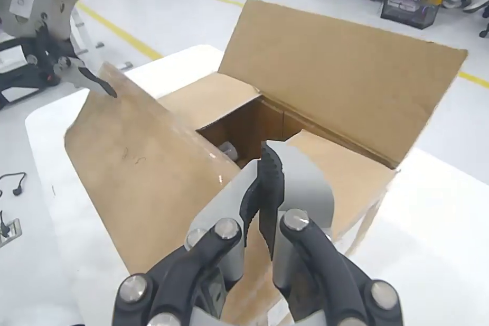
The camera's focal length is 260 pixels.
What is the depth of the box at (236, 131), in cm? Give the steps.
Actual span: about 39.1 cm
Edges: (67, 149), (434, 110)
Apparent span = sqrt((434 - 67)^2 + (149 - 110)^2) = 369 px
Distance from the camera = focal length * actual span / apparent span = 260 * 39.1 / 369 = 27.6 cm
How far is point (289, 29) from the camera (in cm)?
33.0
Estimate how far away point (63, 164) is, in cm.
52.7
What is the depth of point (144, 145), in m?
0.230
